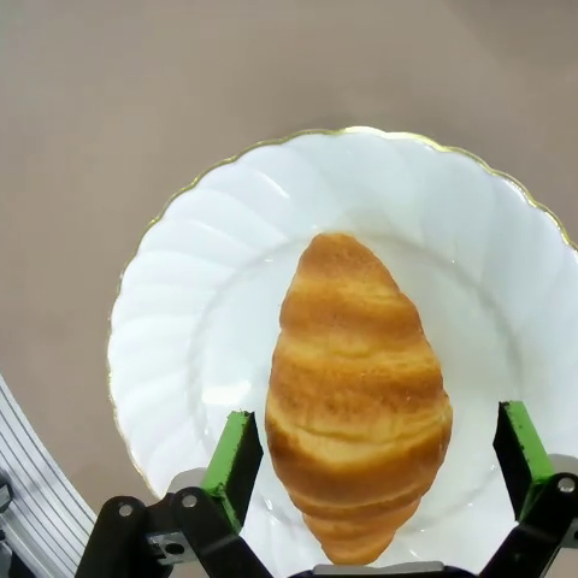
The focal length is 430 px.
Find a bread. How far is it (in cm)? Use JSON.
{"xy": [360, 414], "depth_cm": 13.6}
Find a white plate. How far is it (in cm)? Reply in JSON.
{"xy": [491, 271], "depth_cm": 16.0}
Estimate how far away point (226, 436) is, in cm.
12.4
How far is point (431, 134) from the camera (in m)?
0.160
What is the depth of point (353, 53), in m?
0.156
